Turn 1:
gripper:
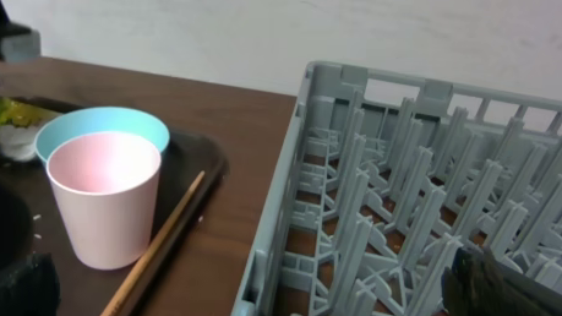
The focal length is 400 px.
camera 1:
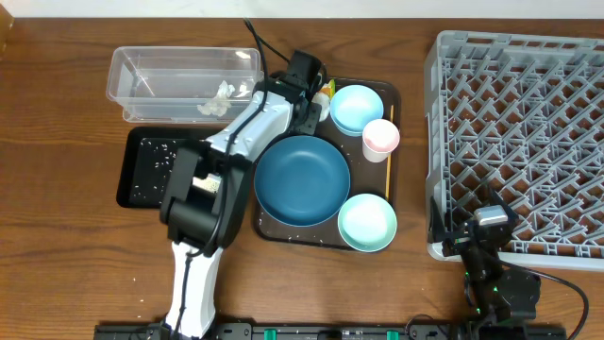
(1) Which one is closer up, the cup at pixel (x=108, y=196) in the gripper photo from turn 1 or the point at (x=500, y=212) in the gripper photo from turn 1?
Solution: cup at pixel (x=108, y=196) in the gripper photo from turn 1
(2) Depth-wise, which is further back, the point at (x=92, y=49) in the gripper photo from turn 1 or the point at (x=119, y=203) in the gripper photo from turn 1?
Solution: point at (x=92, y=49) in the gripper photo from turn 1
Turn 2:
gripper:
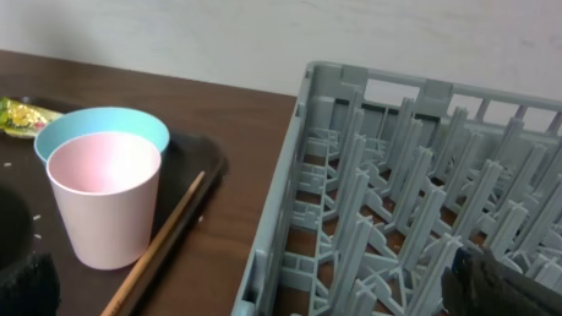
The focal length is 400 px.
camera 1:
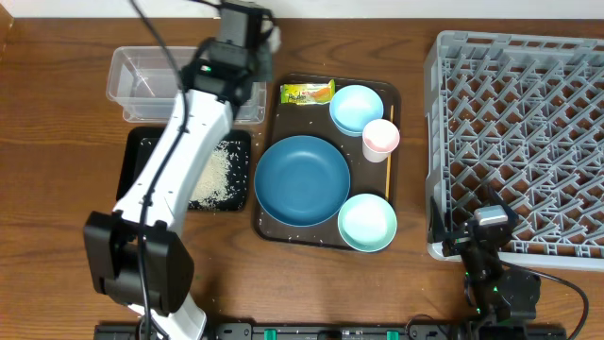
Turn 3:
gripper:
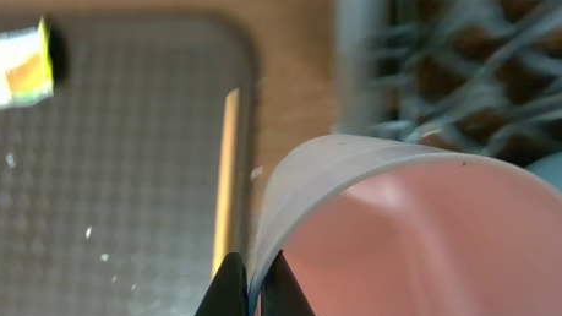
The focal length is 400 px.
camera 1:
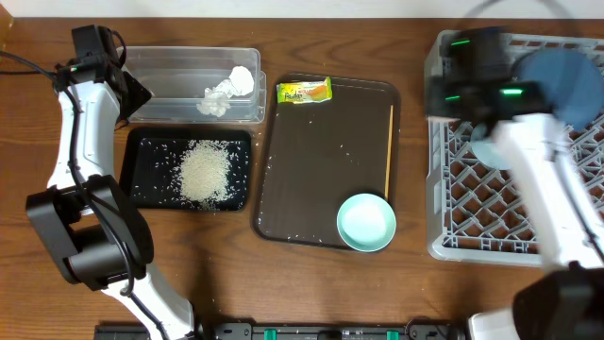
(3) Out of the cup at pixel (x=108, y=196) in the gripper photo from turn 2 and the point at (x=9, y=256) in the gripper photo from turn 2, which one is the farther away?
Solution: point at (x=9, y=256) in the gripper photo from turn 2
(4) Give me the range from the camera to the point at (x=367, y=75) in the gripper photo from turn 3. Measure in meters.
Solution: 0.28
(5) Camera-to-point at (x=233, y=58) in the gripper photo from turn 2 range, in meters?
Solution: 0.60
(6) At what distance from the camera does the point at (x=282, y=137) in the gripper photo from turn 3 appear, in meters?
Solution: 0.30
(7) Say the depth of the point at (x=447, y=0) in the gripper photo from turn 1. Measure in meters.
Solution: 0.53
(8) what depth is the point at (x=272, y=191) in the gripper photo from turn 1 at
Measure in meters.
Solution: 0.24
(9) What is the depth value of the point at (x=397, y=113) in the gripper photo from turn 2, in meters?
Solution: 0.49
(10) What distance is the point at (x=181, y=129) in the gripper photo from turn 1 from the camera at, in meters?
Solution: 0.47
